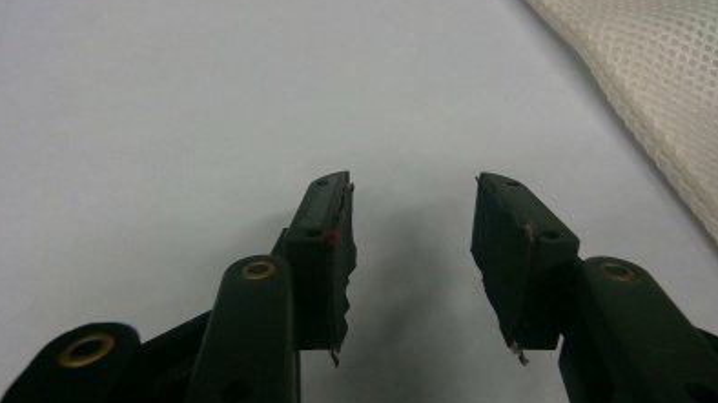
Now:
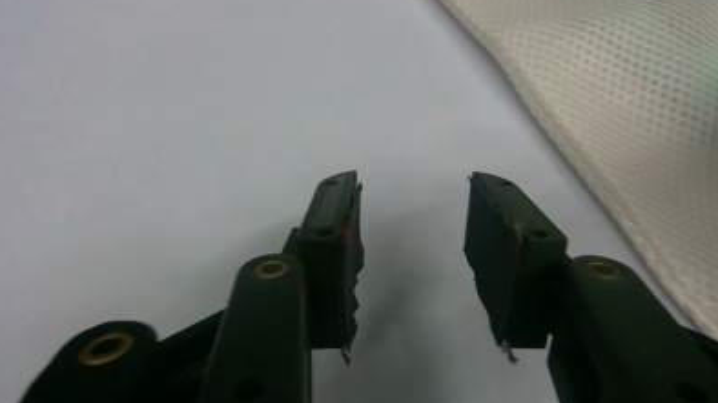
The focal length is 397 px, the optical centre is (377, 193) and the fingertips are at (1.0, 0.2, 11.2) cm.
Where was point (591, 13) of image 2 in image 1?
[689, 6]
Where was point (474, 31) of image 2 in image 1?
[554, 23]
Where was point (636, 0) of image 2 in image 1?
out of view
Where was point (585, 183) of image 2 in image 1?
[676, 191]
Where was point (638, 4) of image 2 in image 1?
out of view
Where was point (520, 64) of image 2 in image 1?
[606, 59]
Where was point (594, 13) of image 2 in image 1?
[693, 6]
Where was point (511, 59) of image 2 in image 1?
[596, 53]
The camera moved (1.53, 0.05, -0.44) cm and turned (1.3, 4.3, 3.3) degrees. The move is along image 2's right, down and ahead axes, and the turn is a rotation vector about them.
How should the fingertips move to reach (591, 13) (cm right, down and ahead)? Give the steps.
Match in image 1: (689, 6)
Lens distortion: small
Corrected for the turn = (689, 6) rotated by (-1.3, -4.3, -3.3) degrees = (630, 11)
Shift in x = 630 - 591 = 39 px
Pixels from centre = 630 - 377 = 253 px
Depth = (focal length × move right - pixels from centre × move ahead) / shift = (397 × 1.53 - 253 × (-0.44)) / 39 = (607.41 - (-111.32)) / 39 = 718.73 / 39 = 18.4 cm
Right of the camera = (x - centre x) × depth / focal length = (591 - 377) × 18.4 / 397 = 9.9 cm
Down from the camera = (y - centre y) × depth / focal length = (13 - 193) × 18.4 / 397 = -8.3 cm
Offset = (right, down, depth) - fingertips = (9.9, -8.3, 18.4) - (1.0, 0.2, 11.2) = (8.9, -8.5, 7.2) cm
Would closing now pinch that exact spot? no
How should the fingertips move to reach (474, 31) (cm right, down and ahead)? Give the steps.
Match in image 1: (554, 23)
Lens distortion: small
Corrected for the turn = (554, 23) rotated by (-1.3, -4.3, -3.3) degrees = (509, 30)
Shift in x = 509 - 474 = 35 px
Pixels from centre = 509 - 377 = 132 px
Depth = (focal length × move right - pixels from centre × move ahead) / shift = (397 × 1.53 - 132 × (-0.44)) / 35 = (607.41 - (-58.08)) / 35 = 665.49 / 35 = 19.0 cm
Right of the camera = (x - centre x) × depth / focal length = (474 - 377) × 19.0 / 397 = 4.6 cm
Down from the camera = (y - centre y) × depth / focal length = (31 - 193) × 19.0 / 397 = -7.8 cm
Offset = (right, down, depth) - fingertips = (4.6, -7.8, 19.0) - (1.0, 0.2, 11.2) = (3.6, -8.0, 7.8) cm
Would closing now pinch that exact spot? no
